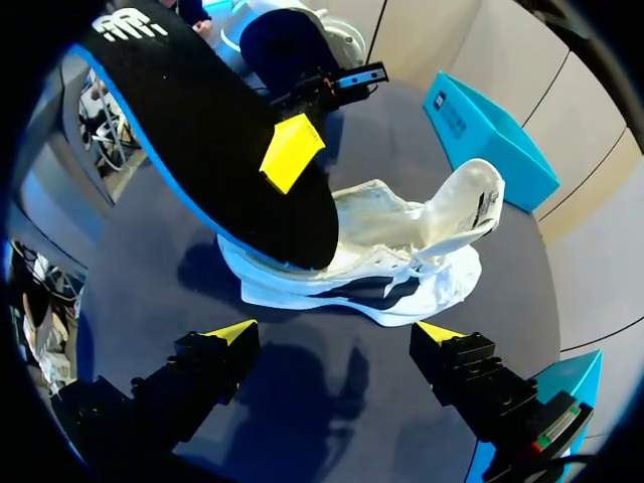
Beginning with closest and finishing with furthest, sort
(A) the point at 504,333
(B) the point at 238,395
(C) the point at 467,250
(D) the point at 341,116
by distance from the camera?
(B) the point at 238,395, (C) the point at 467,250, (A) the point at 504,333, (D) the point at 341,116

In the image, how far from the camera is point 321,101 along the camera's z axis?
0.110 metres

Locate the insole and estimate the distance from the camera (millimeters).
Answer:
[191, 131], 56 millimeters

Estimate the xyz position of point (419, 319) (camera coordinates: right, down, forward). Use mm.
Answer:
(94, 81, 217)

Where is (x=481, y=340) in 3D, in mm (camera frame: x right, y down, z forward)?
(64, 41, 71)

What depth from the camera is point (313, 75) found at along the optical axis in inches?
4.36

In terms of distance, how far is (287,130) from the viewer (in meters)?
0.094

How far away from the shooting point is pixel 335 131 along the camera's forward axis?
14.25 inches

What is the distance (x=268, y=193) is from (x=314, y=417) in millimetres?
212

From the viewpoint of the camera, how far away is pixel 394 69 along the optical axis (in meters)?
1.153

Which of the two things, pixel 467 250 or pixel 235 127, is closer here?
pixel 235 127

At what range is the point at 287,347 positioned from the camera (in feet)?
0.640

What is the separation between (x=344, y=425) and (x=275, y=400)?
0.254 feet

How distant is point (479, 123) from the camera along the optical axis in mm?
282

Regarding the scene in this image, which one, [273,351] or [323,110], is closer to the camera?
[323,110]

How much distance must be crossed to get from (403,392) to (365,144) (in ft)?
1.288

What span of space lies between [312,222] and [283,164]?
42 mm

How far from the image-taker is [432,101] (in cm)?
46.2
